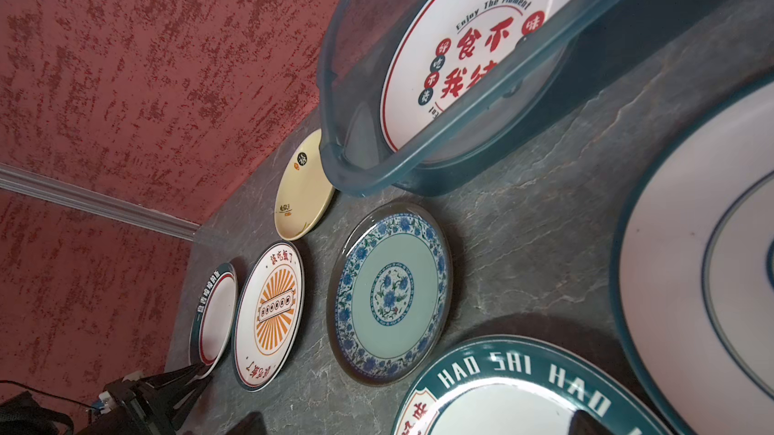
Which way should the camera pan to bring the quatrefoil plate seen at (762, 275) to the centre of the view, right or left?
right
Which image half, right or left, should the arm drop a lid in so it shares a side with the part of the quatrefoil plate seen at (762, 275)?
right
